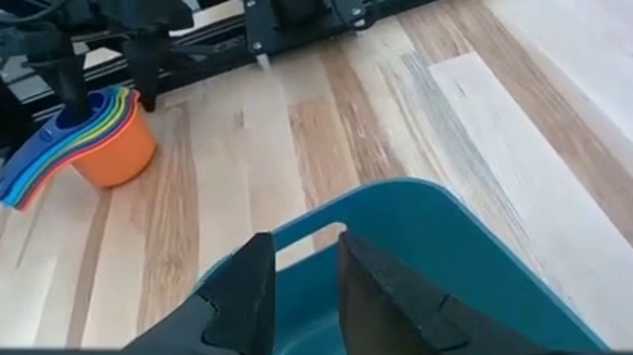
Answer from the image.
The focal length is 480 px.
**Question:** Find out if the spot at (629,135) is farther than 70 cm from the camera
**Answer:** No.

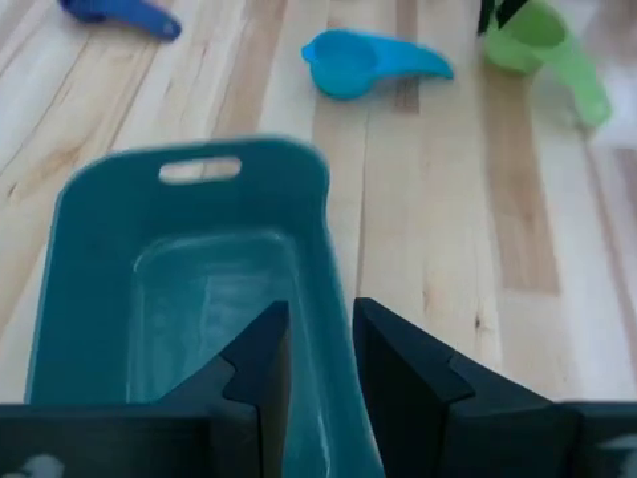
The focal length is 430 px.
**Question:** Find out if the spot at (470,284) is farther than 20 cm from the camera
**Answer:** Yes.

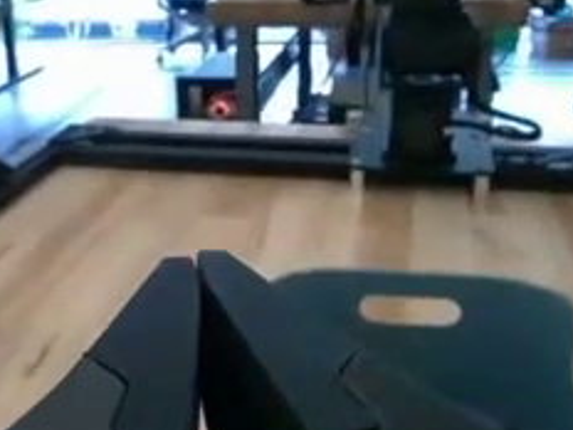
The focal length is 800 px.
**Question:** Find out if the spot at (119,399) is farther than 9 cm from the camera
**Answer:** No.

